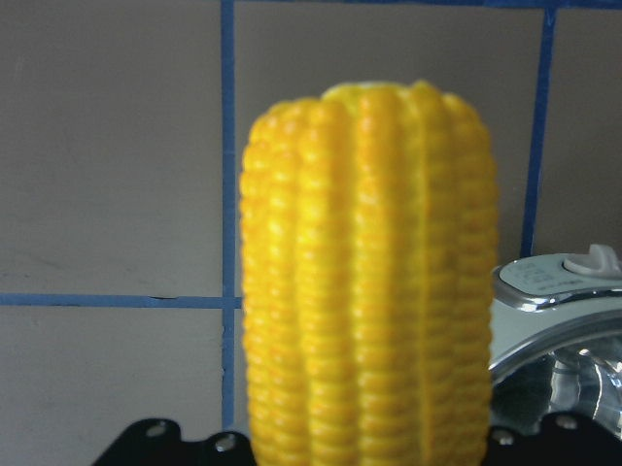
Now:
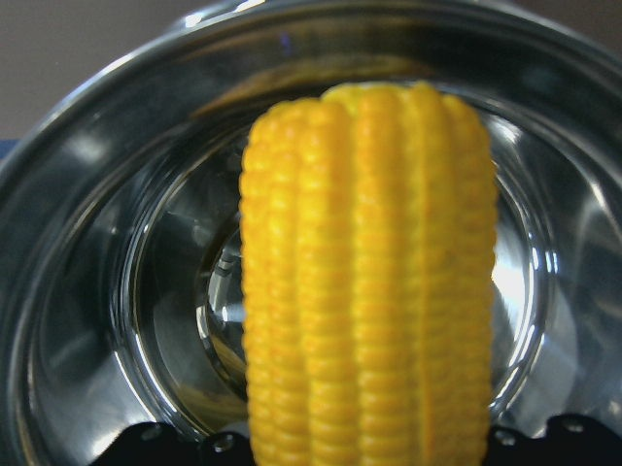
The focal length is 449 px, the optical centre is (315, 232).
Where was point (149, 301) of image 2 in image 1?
hidden
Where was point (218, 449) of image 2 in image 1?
on the gripper
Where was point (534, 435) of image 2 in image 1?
on the gripper
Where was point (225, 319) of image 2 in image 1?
hidden
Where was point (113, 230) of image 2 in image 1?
hidden
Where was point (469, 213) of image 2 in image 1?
moved
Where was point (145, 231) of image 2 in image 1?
hidden
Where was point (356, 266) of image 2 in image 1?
moved
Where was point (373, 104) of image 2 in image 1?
moved
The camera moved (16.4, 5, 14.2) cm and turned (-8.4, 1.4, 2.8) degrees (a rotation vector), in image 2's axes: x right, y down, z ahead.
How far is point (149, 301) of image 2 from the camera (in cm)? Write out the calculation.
Match in image 1: hidden, so can't triangulate
Depth ≈ 19.3 cm
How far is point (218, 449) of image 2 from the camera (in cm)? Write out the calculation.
Match in image 1: it moves with the camera, so can't triangulate
Depth ≈ 10.3 cm
